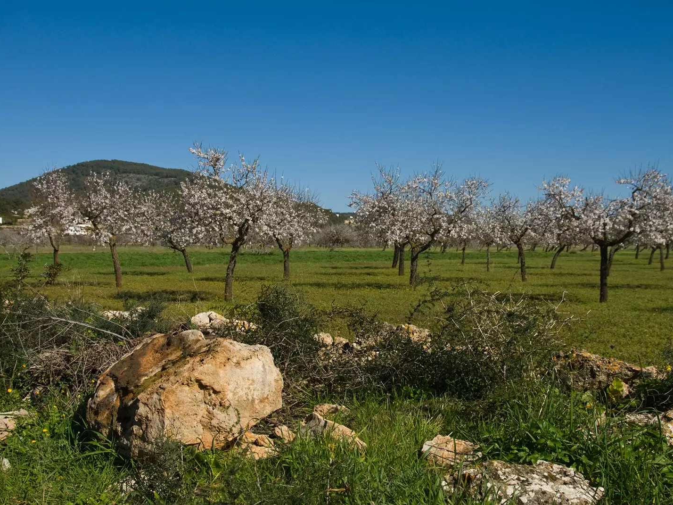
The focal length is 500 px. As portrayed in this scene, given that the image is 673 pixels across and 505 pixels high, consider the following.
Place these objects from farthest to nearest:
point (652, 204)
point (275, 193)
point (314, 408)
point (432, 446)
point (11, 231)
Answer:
1. point (11, 231)
2. point (275, 193)
3. point (652, 204)
4. point (314, 408)
5. point (432, 446)

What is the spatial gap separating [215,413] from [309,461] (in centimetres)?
101

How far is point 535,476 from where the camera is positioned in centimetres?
360

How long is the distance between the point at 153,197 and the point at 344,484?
41503 mm

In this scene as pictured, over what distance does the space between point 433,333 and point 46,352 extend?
5.12 m

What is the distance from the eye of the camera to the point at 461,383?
611 centimetres

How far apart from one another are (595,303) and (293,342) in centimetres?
1911

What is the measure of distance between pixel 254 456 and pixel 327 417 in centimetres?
104

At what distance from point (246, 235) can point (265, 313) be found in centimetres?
1398

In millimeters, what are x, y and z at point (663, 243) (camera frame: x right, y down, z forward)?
(15271, -416, 22812)

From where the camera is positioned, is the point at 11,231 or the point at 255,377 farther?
the point at 11,231

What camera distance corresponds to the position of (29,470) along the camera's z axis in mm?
4470

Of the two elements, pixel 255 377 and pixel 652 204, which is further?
pixel 652 204

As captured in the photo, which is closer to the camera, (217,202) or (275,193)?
(217,202)

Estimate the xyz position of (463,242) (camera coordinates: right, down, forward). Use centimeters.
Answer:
(1215, -99, 4727)

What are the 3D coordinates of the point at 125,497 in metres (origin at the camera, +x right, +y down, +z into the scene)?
(-1.66, 1.92, 3.96)

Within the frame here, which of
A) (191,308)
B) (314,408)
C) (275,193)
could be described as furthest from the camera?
(275,193)

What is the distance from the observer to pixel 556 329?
254 inches

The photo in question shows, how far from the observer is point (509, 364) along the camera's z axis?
217 inches

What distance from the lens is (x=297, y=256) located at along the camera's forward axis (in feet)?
206

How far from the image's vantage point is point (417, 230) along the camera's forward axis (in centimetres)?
2731

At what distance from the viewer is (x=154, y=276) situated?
34.7m

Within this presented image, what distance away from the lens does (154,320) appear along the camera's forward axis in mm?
8910
